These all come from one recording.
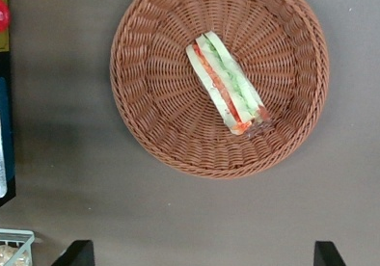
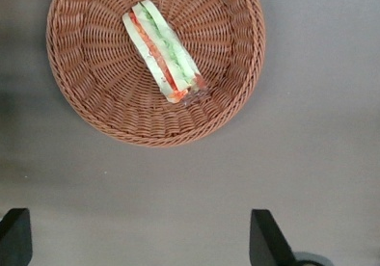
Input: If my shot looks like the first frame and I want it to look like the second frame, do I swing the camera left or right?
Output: right
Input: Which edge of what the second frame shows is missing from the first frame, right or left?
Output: right
